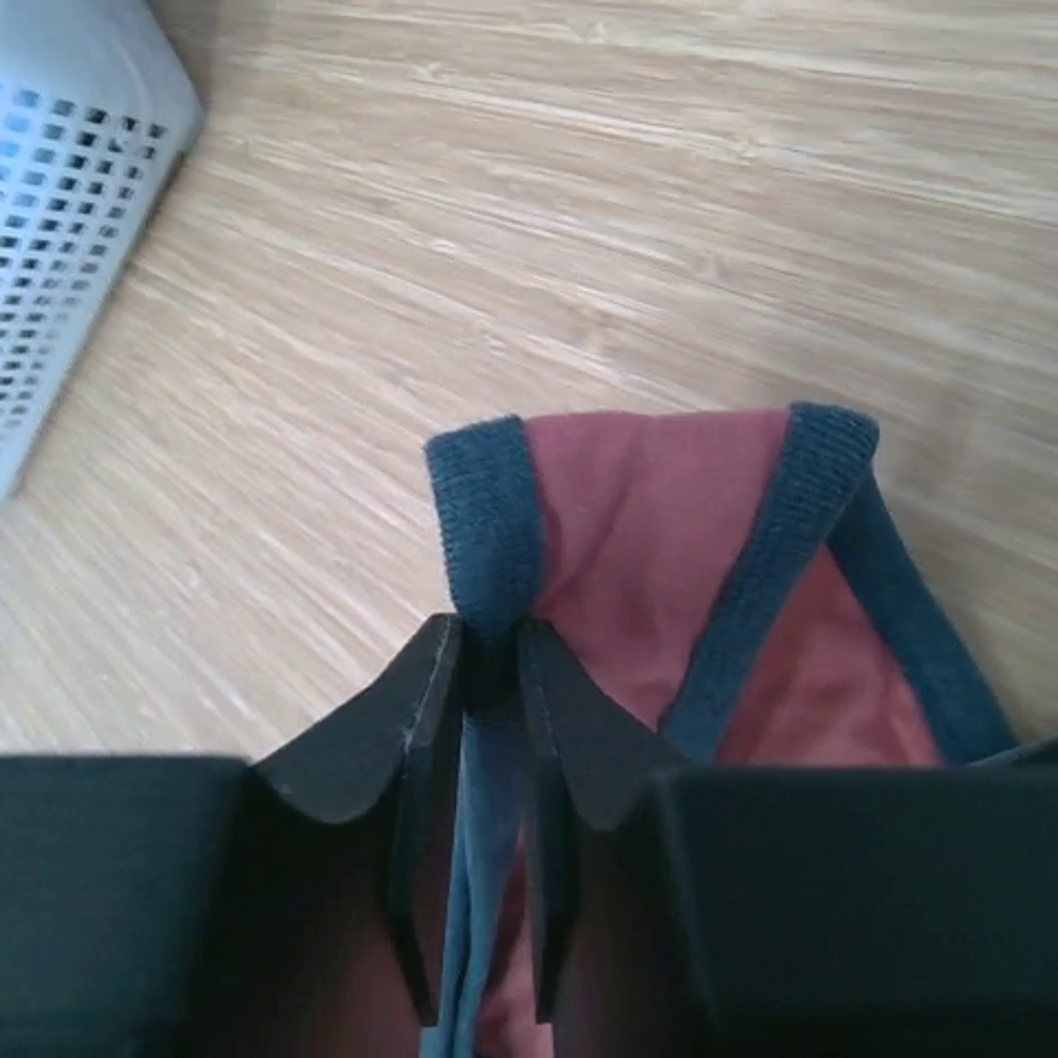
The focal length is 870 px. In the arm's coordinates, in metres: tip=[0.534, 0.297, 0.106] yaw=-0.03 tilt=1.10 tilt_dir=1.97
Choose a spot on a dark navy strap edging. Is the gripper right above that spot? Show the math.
Dark navy strap edging: at (966, 717)
Spot straight below the gripper: (709, 621)
Error right in the picture ≈ 0.059 m
Error up in the picture ≈ -0.017 m
Picture right, in the arm's axes = (cos(yaw), sin(yaw)) = (cos(-0.03), sin(-0.03)) = (1.000, -0.030)
Picture up, in the arm's axes = (-sin(yaw), cos(yaw)) = (0.030, 1.000)
Move = error right * picture right + error up * picture up = 0.059 * (1.000, -0.030) + (-0.017) * (0.030, 1.000) = (0.058, -0.019) m
New position = tip + move = (0.534, 0.297) + (0.058, -0.019) = (0.592, 0.278) m
Distance to move = sqrt(0.058^2 + (-0.019)^2) = 0.061 m
Lined up (within 0.02 m)? 0.061 >= 0.02, so no
